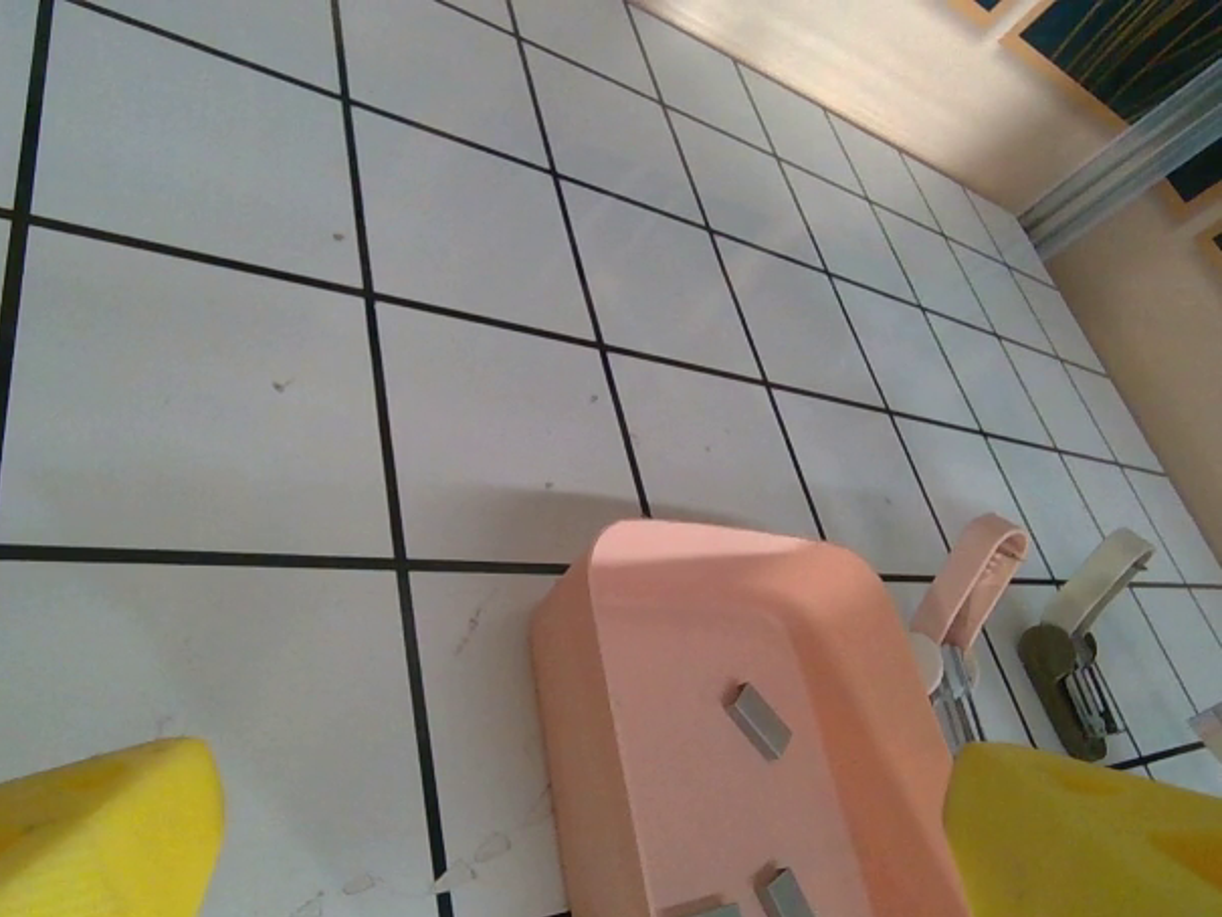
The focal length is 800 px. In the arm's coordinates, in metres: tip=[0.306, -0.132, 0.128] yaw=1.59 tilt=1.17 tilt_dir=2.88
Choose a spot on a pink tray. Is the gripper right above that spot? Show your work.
Pink tray: at (677, 615)
Spot straight below the gripper: (286, 907)
Offset right in the picture ~ 0.114 m
Offset up in the picture ~ 0.100 m
Picture right, in the arm's axes = (cos(yaw), sin(yaw)) = (cos(1.59), sin(1.59)) = (-0.019, 1.000)
Picture up, in the arm's axes = (-sin(yaw), cos(yaw)) = (-1.000, -0.019)
Move = offset right * picture right + offset up * picture up = 0.114 * (-0.019, 1.000) + 0.100 * (-1.000, -0.019) = (-0.102, 0.112) m
New position = tip + move = (0.306, -0.132) + (-0.102, 0.112) = (0.204, -0.020) m
Length of the move = sqrt((-0.102)**2 + 0.112**2) = 0.151 m
Lined up (within 0.02 m)? 0.151 >= 0.02, so no
